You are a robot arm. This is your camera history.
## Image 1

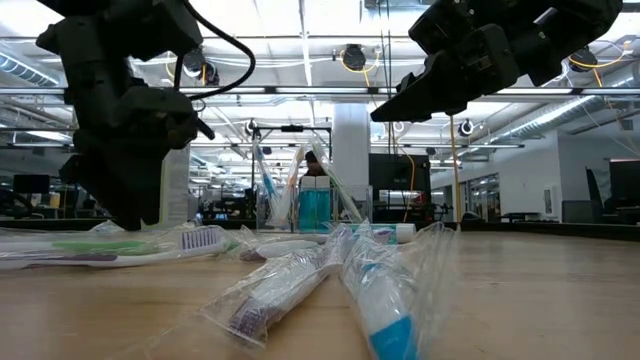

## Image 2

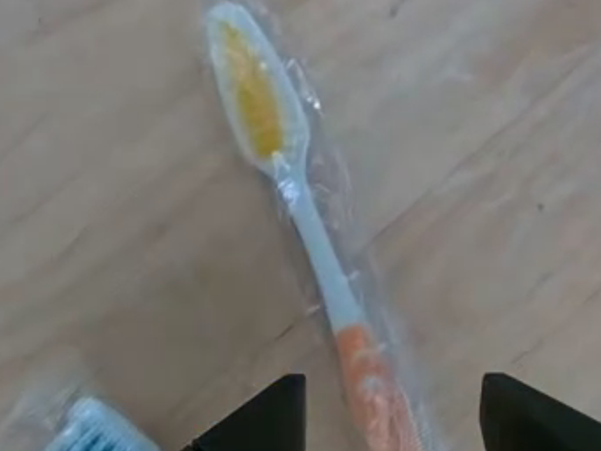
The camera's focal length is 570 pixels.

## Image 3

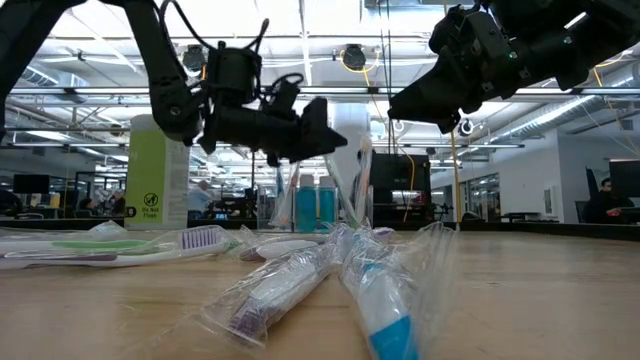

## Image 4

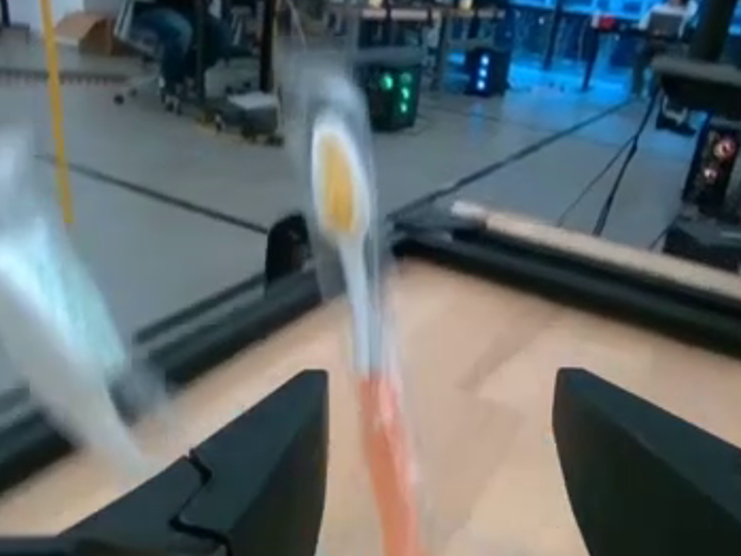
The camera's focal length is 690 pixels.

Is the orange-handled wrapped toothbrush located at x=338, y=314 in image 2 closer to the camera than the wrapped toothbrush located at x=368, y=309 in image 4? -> Yep
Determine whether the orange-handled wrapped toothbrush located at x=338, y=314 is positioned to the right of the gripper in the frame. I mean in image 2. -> Nope
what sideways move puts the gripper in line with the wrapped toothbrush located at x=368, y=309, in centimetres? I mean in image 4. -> 1.2 left
